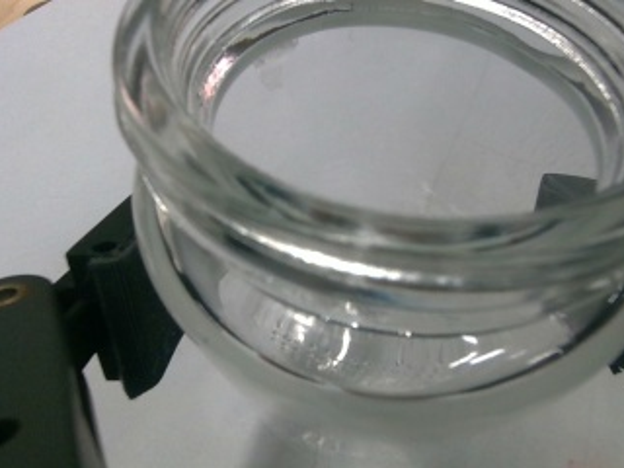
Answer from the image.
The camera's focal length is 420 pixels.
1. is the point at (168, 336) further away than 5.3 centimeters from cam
yep
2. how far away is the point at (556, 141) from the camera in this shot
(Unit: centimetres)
23.9
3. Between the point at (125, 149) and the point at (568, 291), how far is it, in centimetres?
22.8
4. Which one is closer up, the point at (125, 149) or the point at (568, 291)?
point at (568, 291)
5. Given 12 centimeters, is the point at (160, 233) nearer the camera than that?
yep
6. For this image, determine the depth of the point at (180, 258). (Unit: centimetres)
8.2
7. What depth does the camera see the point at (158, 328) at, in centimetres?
8.6
